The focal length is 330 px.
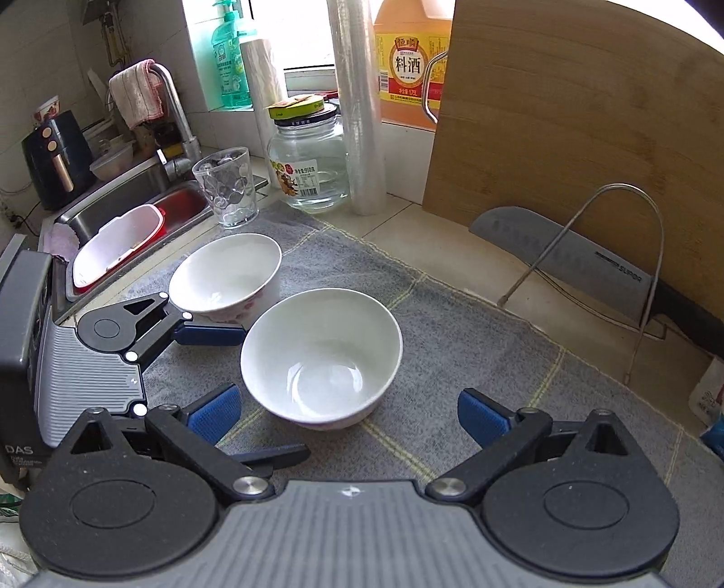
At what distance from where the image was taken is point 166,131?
0.770m

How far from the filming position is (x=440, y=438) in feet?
0.714

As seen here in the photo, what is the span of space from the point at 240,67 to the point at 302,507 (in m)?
0.786

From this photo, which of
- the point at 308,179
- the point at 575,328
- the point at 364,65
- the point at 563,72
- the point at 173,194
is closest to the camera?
the point at 563,72

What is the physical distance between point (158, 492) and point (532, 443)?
3.22 inches

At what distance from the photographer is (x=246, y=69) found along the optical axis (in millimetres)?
380

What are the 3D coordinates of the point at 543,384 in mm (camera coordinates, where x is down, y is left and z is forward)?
(59, -155, 234)

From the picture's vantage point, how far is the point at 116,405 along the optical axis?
0.444 ft

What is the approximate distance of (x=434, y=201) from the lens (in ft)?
1.014

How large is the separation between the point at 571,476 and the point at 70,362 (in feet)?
0.687

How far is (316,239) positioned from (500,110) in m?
0.248

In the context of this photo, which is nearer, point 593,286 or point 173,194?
point 593,286

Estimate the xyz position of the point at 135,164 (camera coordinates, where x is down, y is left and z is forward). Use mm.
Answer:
(-463, 680, 838)

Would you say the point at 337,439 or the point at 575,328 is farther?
the point at 575,328

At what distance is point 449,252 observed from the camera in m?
0.359

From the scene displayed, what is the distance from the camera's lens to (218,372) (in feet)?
0.901

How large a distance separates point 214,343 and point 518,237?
261mm

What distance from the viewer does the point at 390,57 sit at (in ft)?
1.056

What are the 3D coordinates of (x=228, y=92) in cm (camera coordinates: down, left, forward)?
(-50.5, 28.2, 62.5)

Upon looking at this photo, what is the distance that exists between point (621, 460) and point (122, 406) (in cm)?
19.6

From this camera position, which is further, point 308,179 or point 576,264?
point 308,179

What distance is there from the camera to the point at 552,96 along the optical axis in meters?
0.194

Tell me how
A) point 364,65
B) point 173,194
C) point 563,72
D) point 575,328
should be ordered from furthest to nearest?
point 173,194
point 364,65
point 575,328
point 563,72
